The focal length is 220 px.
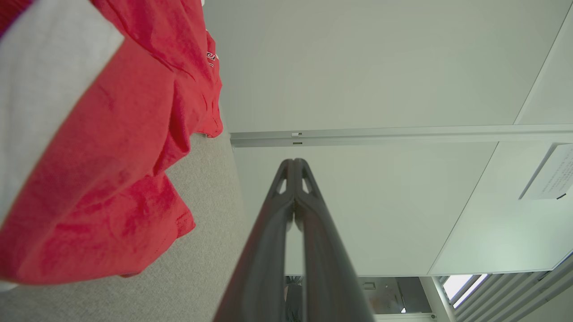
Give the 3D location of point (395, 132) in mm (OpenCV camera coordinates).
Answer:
(361, -73, 721)

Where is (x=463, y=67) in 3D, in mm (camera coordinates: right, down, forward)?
(497, -244, 595)

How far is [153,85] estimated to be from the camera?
113 millimetres

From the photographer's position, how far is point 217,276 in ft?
1.08

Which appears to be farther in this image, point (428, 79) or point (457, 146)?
point (457, 146)

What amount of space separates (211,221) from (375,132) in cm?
60.7

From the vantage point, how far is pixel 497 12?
0.51 m

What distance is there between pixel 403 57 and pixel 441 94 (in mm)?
172

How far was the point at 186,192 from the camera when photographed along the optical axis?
10.00 inches

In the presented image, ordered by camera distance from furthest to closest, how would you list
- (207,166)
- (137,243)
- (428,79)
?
(428,79) > (207,166) > (137,243)

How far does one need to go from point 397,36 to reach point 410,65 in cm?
9.1

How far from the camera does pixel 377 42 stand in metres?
0.59

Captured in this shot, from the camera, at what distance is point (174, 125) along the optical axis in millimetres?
147

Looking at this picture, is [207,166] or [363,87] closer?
[207,166]

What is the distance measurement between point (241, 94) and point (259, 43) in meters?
0.17

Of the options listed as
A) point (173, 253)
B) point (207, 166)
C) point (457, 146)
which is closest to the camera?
point (173, 253)

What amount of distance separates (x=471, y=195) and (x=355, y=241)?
0.52 metres

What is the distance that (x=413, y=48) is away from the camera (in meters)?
0.59

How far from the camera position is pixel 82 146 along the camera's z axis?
86 mm

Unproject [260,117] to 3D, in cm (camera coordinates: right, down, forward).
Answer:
(-8.9, -12.7, 75.3)

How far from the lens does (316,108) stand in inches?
28.41

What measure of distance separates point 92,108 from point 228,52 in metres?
0.62
